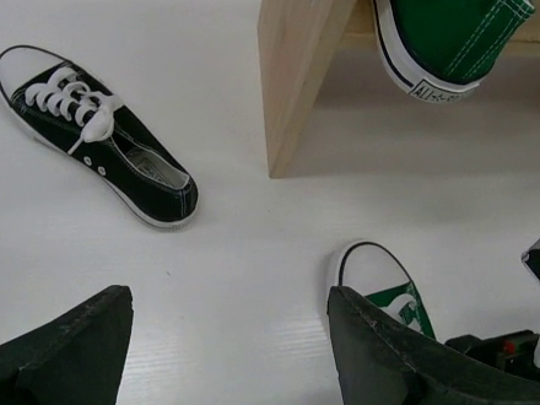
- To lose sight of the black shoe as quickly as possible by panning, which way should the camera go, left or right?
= right
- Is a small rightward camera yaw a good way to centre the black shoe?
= no
